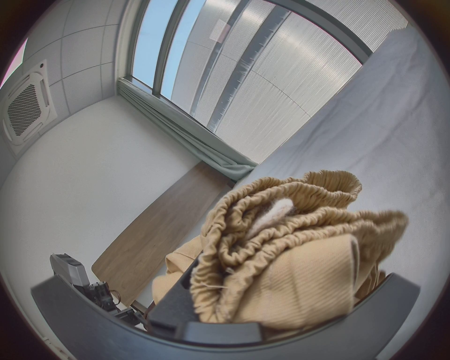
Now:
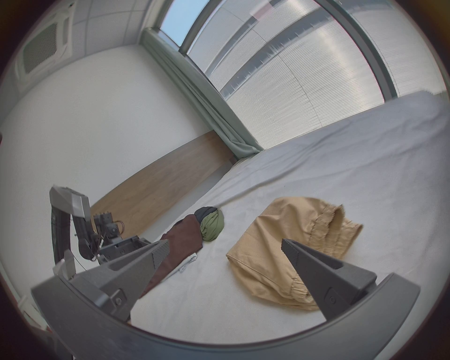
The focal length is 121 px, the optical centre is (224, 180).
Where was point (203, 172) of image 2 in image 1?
[201, 206]
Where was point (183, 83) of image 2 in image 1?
[162, 122]
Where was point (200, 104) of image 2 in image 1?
[182, 138]
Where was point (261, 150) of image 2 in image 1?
[256, 166]
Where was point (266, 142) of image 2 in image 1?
[259, 156]
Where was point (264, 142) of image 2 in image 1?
[256, 157]
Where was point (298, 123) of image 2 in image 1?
[283, 125]
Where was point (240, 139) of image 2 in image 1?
[230, 161]
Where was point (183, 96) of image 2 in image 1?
[166, 135]
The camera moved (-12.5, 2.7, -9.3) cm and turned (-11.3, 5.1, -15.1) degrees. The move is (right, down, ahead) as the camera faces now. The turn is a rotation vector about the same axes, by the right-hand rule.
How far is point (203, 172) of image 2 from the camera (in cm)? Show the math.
In image 1: (201, 206)
Lens distortion: small
Corrected for the turn = (201, 206) rotated by (11.3, -5.1, 15.1) degrees = (187, 174)
Shift in x = 187 - 203 = -16 px
Pixels from centre = 187 - 224 = -37 px
Depth = (focal length × move right - pixels from centre × move ahead) / shift = (121 × (-12.5) - (-37) × (-9.3)) / (-16) = (-1512.5 - 344.1) / (-16) = -1856.6 / (-16) = 116.0 cm
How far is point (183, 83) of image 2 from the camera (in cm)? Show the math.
In image 1: (162, 122)
Lens distortion: too large to triangulate
Depth by eye ≈ 112.6 cm
